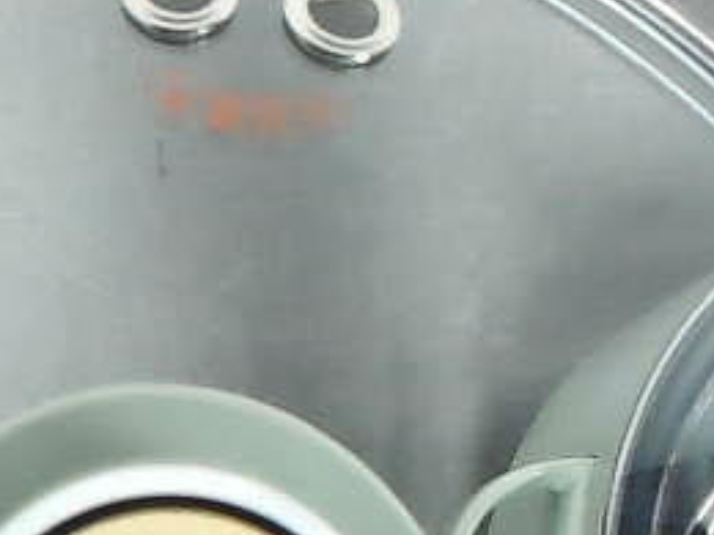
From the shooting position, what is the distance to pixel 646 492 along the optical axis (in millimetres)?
330

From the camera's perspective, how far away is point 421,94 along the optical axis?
0.52 metres

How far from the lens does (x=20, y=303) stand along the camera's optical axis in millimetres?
468

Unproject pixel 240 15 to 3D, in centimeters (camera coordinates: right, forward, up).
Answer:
(-4.8, 52.0, 10.2)

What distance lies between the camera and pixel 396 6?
52.3cm

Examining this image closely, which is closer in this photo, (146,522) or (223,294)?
(146,522)

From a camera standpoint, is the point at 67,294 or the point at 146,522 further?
the point at 67,294

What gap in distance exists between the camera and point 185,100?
50.6 centimetres

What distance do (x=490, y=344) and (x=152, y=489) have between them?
0.38 meters

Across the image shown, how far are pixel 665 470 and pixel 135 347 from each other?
211 mm

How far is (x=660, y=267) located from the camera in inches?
19.81

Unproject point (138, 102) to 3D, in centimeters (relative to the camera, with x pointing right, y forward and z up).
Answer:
(-8.7, 50.3, 6.6)

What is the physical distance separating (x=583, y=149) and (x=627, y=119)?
0.02 metres

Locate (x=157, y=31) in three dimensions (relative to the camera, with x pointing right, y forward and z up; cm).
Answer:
(-8.1, 51.2, 9.5)

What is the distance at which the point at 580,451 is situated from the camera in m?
0.35

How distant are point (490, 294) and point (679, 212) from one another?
0.266ft

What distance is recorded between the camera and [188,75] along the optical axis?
0.51 m

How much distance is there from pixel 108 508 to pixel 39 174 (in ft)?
1.30

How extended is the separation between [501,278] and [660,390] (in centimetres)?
16.3

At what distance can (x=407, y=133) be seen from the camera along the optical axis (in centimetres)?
51.1
